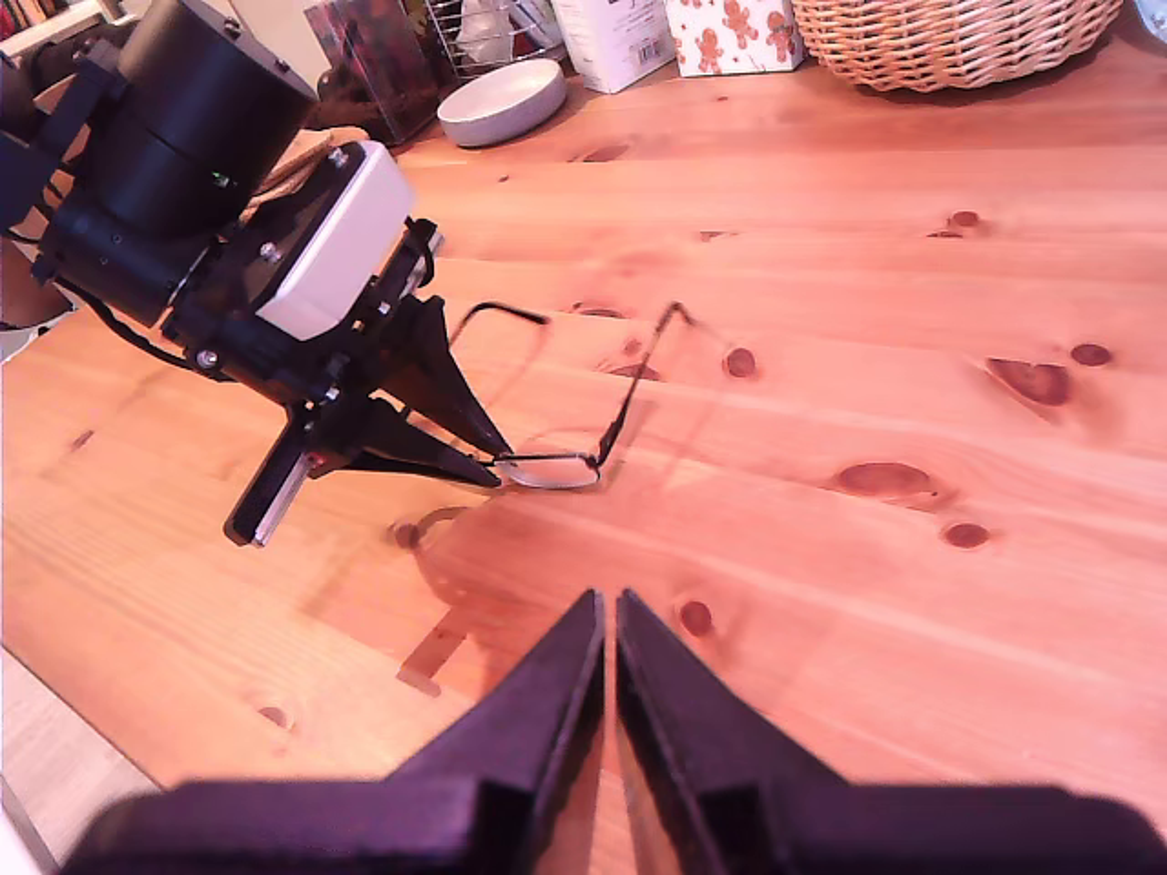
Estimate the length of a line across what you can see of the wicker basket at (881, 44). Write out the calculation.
Real size ≈ 18.5 cm
Edge pixels: (806, 45), (1091, 45)
Apparent size = 1091 - 806 = 285 px
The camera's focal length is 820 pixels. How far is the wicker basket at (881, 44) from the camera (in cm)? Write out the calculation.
Distance = focal length * real size / apparent size = 820 * 18.5 / 285 = 53.2 cm
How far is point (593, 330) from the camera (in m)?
0.49
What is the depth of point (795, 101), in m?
0.63
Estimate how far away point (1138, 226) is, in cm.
40.2
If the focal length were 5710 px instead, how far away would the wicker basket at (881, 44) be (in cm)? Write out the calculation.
Distance = focal length * real size / apparent size = 5710 * 18.5 / 285 = 370.6 cm
